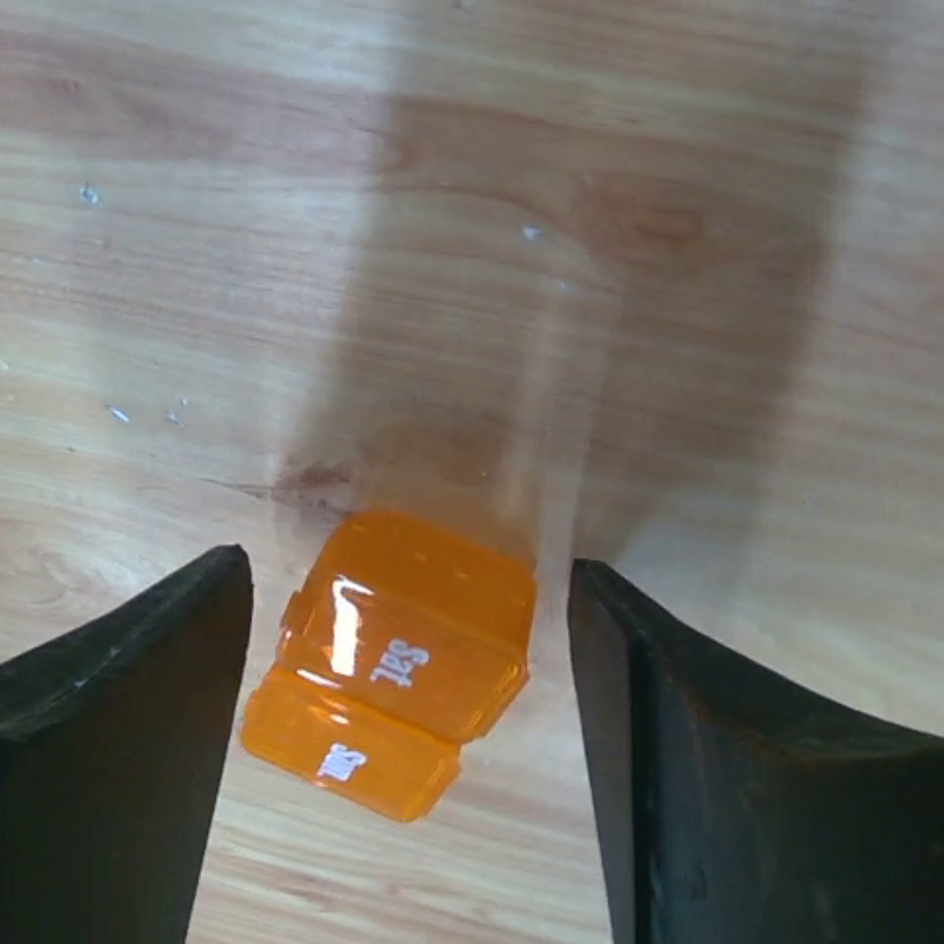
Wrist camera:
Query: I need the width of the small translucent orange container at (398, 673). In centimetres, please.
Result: Approximately 4.0 centimeters.
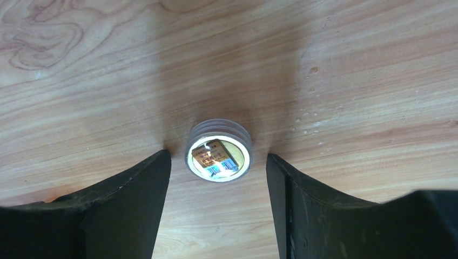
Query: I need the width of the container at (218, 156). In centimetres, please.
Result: Approximately 3.6 centimeters.
